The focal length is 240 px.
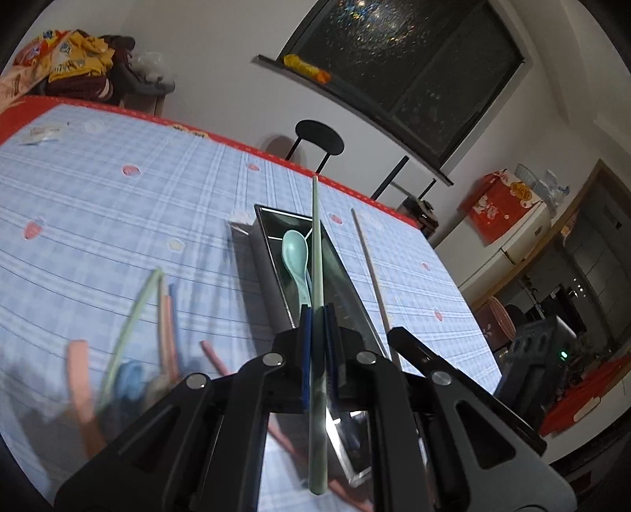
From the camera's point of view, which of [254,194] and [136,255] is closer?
[136,255]

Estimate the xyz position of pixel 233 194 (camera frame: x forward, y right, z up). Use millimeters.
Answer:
(330, -118, 84)

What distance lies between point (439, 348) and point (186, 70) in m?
1.341

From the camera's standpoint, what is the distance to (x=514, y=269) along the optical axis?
157.8 centimetres

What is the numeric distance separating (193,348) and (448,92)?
6.036 feet

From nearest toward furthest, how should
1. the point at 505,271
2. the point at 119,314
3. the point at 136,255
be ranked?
the point at 119,314 < the point at 136,255 < the point at 505,271

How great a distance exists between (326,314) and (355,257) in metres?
0.289

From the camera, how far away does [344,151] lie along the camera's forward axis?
4.233ft

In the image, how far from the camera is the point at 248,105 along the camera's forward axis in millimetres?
988

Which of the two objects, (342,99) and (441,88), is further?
(441,88)

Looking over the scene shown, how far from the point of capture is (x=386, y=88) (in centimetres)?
114.9

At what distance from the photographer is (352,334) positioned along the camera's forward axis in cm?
9.6

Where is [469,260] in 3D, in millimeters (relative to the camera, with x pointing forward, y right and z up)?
(1583, 1174, -57)

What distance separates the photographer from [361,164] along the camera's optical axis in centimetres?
137.7

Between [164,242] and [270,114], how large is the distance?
1076 millimetres

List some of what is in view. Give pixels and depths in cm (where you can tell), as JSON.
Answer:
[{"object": "loose utensils", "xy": [129, 382], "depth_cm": 11.3}, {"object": "green chopstick", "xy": [316, 244]}]

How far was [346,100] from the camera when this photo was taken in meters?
1.062

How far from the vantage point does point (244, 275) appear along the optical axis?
24.5 cm
